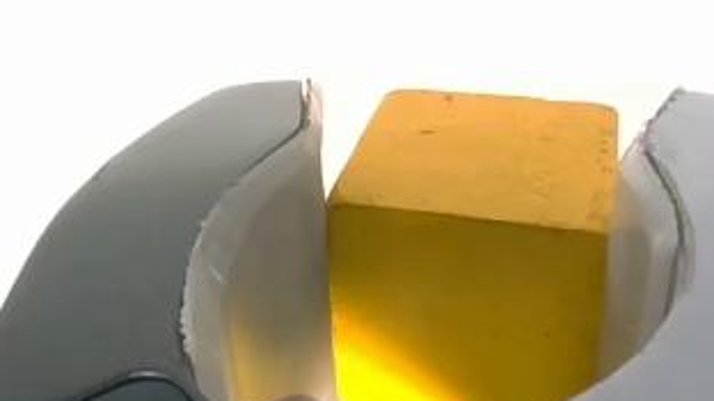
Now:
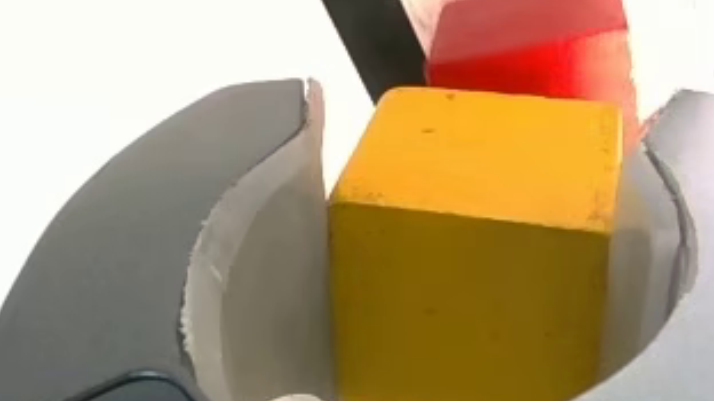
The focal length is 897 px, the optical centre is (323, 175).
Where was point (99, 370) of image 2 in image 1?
on the gripper
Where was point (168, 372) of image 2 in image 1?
on the gripper
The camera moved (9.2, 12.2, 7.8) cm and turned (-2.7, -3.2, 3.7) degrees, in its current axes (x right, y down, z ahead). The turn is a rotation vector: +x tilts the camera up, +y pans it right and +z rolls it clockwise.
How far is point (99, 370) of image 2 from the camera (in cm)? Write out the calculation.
Same point in image 1: it moves with the camera, so can't triangulate
Depth ≈ 7.4 cm
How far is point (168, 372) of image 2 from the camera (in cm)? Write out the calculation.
Same point in image 1: it moves with the camera, so can't triangulate
Depth ≈ 7.3 cm
